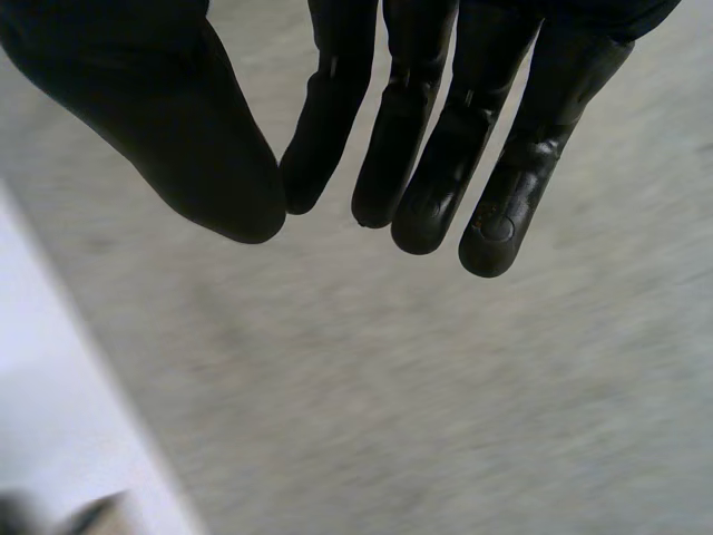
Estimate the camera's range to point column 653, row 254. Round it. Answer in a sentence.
The camera's distance to point column 653, row 254 comes out to 59 cm.
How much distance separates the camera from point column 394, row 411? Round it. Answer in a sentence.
The camera sees point column 394, row 411 at a depth of 59 cm.
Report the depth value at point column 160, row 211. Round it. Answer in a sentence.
Point column 160, row 211 is at a depth of 56 cm.
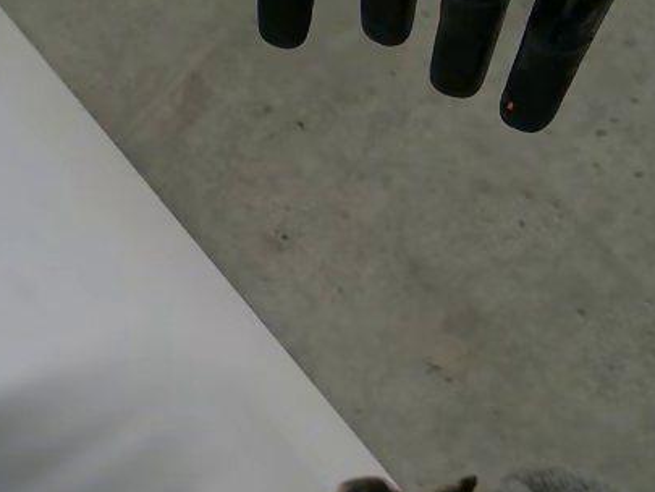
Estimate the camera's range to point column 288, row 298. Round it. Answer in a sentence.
The camera's distance to point column 288, row 298 comes out to 67 cm.
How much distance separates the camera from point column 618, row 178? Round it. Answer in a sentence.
The camera sees point column 618, row 178 at a depth of 62 cm.
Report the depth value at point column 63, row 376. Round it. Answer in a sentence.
Point column 63, row 376 is at a depth of 31 cm.
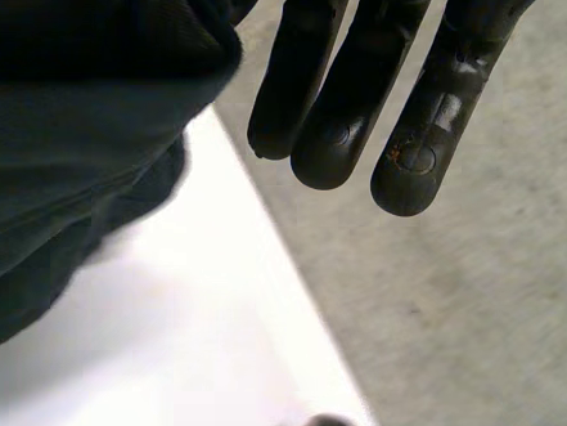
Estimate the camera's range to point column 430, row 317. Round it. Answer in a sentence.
The camera's distance to point column 430, row 317 comes out to 61 cm.
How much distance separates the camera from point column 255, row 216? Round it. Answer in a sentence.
The camera sees point column 255, row 216 at a depth of 61 cm.
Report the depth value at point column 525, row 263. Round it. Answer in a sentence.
Point column 525, row 263 is at a depth of 58 cm.
